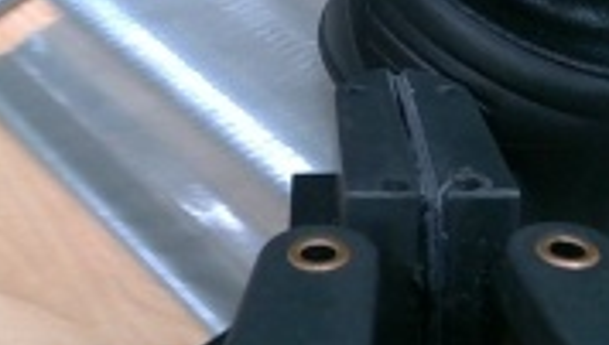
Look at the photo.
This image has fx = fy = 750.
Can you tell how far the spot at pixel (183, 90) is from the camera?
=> Roughly 13 centimetres.
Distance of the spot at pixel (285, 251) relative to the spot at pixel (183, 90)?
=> Roughly 6 centimetres.
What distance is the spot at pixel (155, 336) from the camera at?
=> Roughly 30 centimetres.
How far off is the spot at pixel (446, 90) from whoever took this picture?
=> Roughly 9 centimetres.
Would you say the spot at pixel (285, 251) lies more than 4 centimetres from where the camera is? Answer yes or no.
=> Yes.
